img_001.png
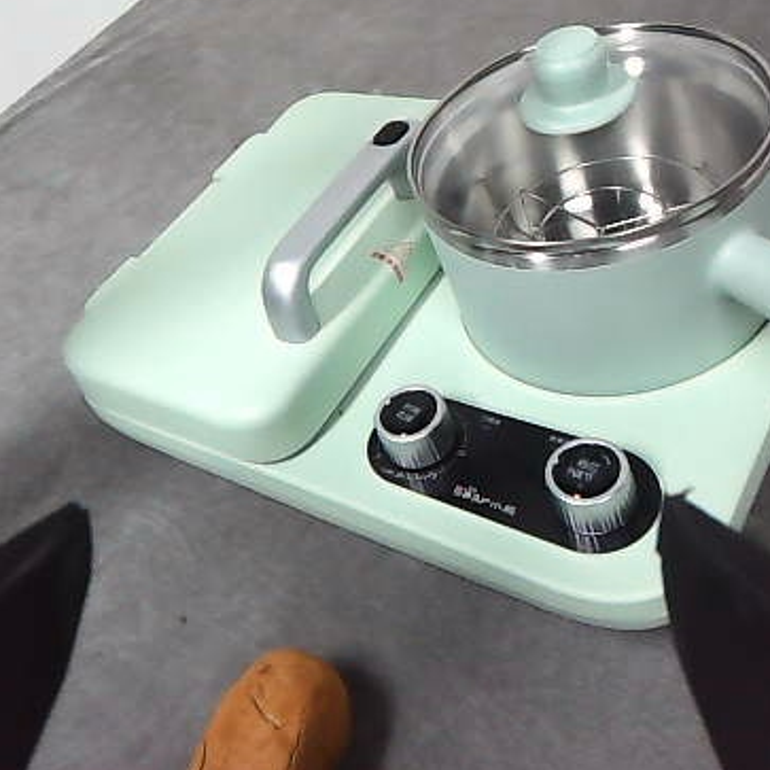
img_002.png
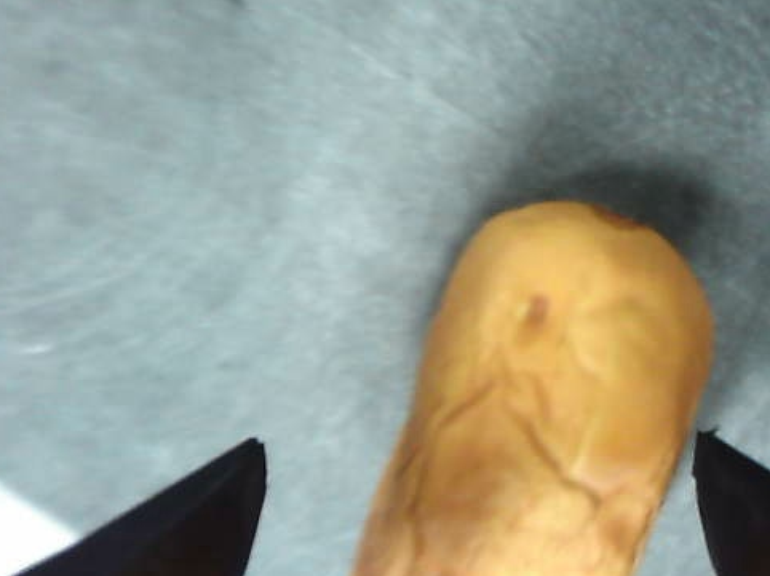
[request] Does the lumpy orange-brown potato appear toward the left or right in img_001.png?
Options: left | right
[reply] left
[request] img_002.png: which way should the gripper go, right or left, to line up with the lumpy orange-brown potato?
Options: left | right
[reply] right
